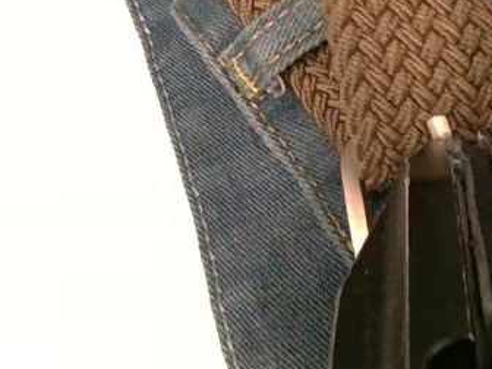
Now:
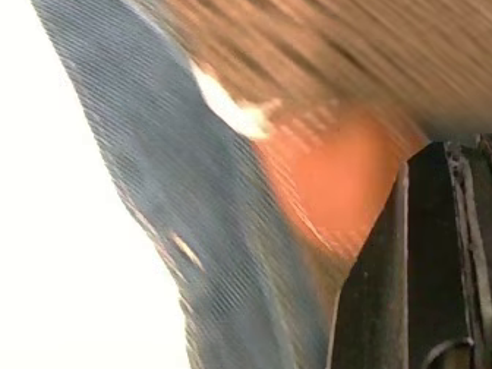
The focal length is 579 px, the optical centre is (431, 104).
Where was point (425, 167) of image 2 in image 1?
on the gripper
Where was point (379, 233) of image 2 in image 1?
on the gripper
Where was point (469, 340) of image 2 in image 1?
on the gripper
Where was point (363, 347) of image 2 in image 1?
on the gripper
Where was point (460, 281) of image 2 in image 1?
on the gripper
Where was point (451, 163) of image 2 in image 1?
on the gripper
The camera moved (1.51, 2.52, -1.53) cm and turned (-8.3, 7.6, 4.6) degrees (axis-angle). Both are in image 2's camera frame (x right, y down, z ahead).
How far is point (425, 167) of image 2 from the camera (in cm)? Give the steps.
Same point in image 1: it moves with the camera, so can't triangulate
Depth by eye ≈ 7.7 cm
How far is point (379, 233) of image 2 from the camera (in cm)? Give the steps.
Same point in image 1: it moves with the camera, so can't triangulate
Depth by eye ≈ 6.8 cm
